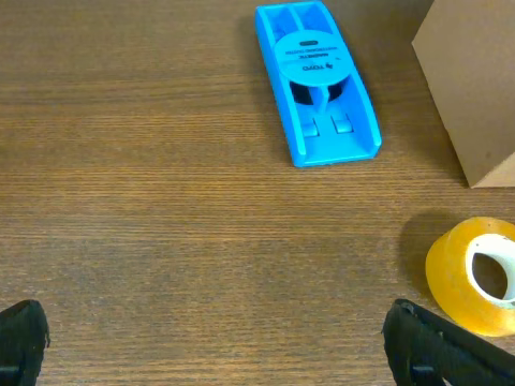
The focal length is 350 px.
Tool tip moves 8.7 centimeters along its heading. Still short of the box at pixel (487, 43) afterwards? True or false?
True
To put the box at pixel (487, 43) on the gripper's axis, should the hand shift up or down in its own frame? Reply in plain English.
In the gripper's frame, the vertical direction toward the box at pixel (487, 43) is up.
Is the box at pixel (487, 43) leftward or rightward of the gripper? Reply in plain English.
In this image, the box at pixel (487, 43) sits on the gripper's right.
